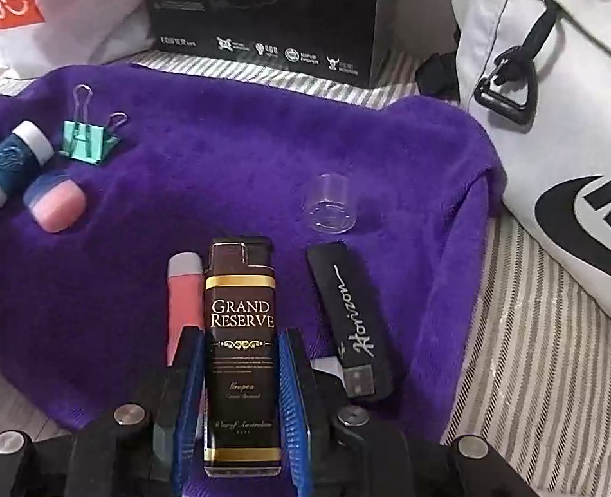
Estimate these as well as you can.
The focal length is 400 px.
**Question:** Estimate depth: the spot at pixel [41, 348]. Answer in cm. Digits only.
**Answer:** 16.4

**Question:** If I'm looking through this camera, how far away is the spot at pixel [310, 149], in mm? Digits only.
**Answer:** 235

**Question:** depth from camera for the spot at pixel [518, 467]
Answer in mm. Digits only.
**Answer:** 144

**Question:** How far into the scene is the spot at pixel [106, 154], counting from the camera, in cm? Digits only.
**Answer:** 24.3

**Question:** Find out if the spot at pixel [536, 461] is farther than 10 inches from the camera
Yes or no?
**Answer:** No.

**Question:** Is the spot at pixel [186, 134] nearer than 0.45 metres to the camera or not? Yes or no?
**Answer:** Yes.

